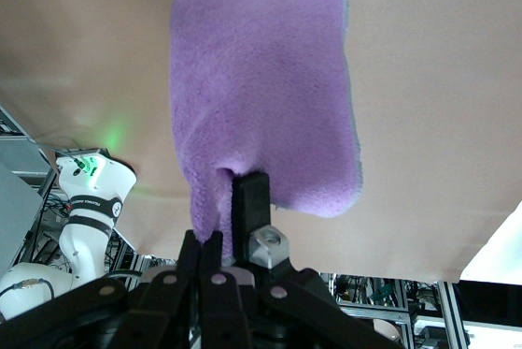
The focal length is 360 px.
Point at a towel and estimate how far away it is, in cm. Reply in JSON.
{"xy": [261, 101], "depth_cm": 17.9}
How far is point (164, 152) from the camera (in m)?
0.869
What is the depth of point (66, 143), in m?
0.915
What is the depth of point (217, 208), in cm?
15.5
